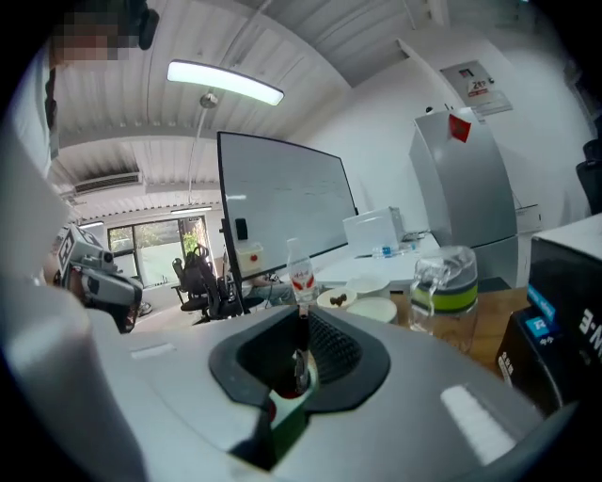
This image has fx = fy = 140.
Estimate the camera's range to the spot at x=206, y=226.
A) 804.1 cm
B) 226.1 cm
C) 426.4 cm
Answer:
C)
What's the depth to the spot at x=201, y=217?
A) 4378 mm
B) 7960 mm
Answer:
A)
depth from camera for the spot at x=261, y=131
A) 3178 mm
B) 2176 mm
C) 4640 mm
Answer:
B)
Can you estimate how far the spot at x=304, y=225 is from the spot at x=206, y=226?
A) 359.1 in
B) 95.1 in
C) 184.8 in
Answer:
C)
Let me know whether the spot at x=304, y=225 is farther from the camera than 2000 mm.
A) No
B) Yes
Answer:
A)
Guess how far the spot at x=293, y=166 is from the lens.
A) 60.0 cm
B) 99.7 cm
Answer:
B)
